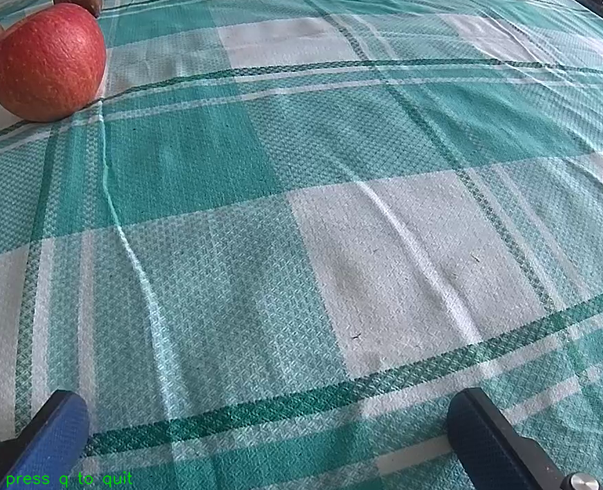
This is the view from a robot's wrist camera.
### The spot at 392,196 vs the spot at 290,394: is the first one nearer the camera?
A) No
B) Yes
A)

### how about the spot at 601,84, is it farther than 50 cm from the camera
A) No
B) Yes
A)

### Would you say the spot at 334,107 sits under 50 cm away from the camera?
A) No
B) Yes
B)

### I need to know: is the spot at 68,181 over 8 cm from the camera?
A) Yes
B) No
A)

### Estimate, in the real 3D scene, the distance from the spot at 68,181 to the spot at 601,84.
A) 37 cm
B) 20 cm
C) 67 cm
A)

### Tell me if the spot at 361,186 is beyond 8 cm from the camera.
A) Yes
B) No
A)

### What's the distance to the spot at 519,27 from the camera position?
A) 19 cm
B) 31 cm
B)

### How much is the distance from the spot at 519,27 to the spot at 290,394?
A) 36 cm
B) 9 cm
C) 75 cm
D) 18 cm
A)

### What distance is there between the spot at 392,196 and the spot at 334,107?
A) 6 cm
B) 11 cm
A)

